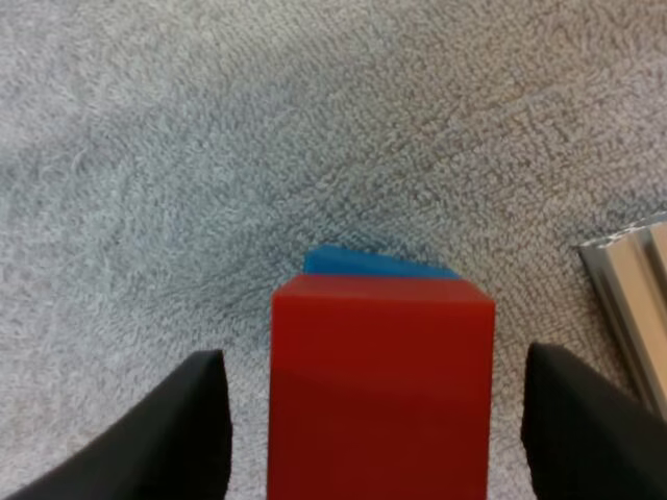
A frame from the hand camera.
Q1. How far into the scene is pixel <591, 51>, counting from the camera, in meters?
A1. It's 0.182m away.

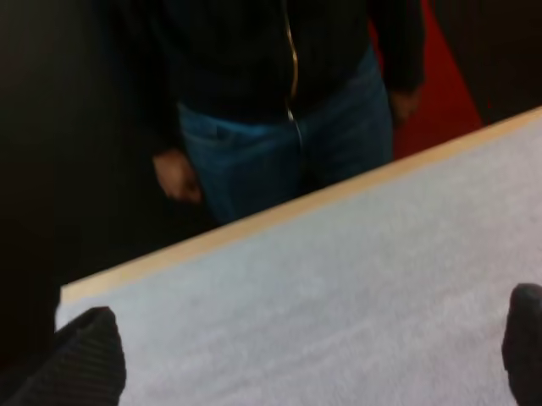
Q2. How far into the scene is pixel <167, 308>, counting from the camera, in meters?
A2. It's 0.736m away.

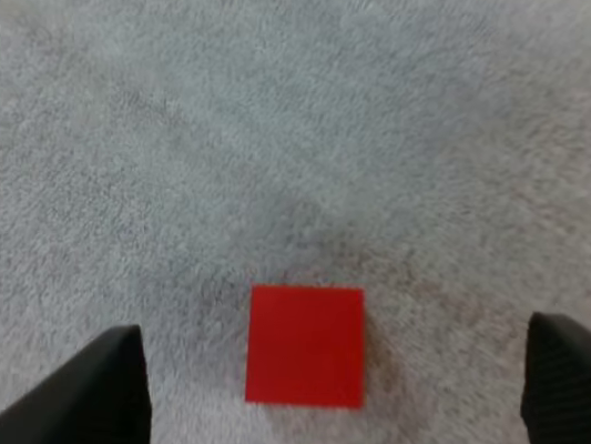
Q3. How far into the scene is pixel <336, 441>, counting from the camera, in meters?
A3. It's 0.235m away.

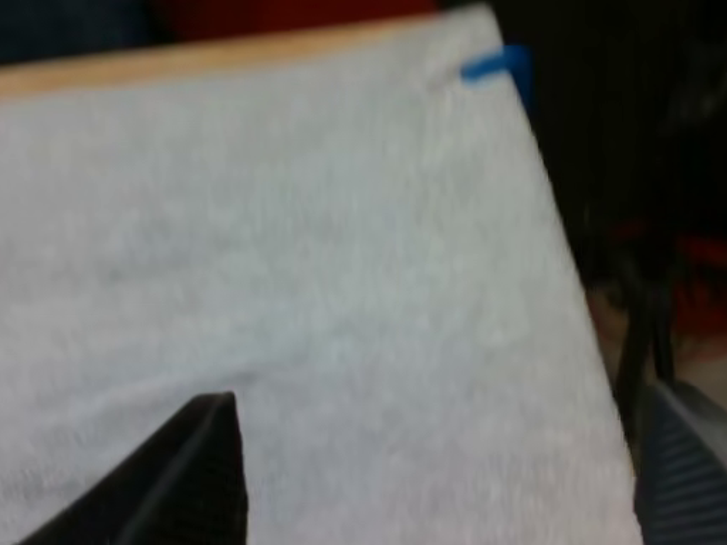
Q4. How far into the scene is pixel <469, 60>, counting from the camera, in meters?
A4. It's 0.683m away.

